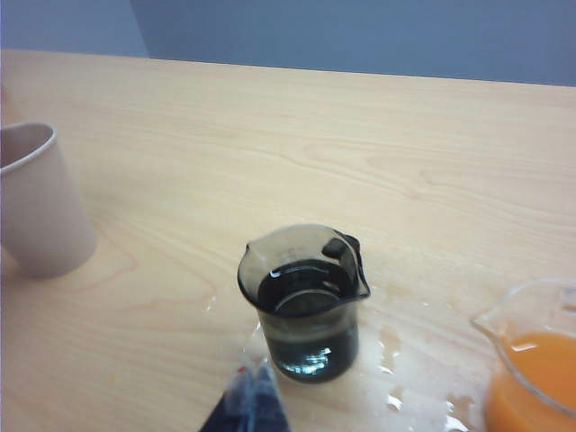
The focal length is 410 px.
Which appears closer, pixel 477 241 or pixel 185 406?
pixel 185 406

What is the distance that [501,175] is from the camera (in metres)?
0.32

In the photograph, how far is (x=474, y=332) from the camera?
0.724 feet

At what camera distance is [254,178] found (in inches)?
14.45

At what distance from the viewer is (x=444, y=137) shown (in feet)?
1.24

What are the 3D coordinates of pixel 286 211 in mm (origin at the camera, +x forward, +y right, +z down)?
(324, -5, -3)

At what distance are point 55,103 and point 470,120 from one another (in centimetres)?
54.6

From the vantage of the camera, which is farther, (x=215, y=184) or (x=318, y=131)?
(x=318, y=131)

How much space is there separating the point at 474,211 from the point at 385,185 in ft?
0.23

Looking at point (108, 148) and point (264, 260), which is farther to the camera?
point (108, 148)

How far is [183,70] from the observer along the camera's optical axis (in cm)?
62.4

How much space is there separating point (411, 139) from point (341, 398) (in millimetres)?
256

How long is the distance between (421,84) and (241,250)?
311 mm

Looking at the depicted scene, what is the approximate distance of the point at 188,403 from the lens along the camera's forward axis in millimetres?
211

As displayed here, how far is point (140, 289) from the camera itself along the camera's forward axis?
0.28 m

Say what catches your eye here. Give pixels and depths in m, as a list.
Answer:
- coconut rum [301, 292]: 0.219 m

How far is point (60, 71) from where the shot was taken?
70.4 centimetres

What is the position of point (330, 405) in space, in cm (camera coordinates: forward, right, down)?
(20.0, 1.8, 9.3)
